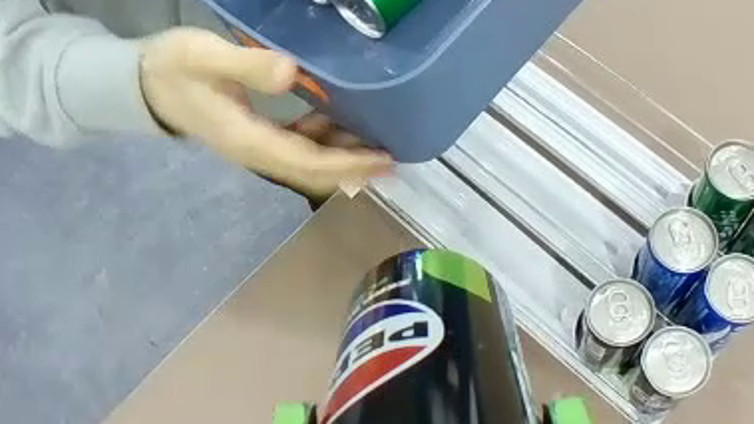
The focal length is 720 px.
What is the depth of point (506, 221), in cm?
67.2
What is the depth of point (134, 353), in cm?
160.8
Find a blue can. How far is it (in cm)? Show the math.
Position in the image: (681, 247)
Opposite edges: (648, 238), (700, 275)
Apparent size = √((700 - 648)² + (275 - 238)²) = 64 px
Physical size ≈ 4.7 cm
Depth = focal length · physical size / apparent size = 720 · 4.7 / 64 = 52.9 cm
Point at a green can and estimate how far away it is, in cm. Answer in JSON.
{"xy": [731, 188], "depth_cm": 51.4}
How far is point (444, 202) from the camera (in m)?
0.69
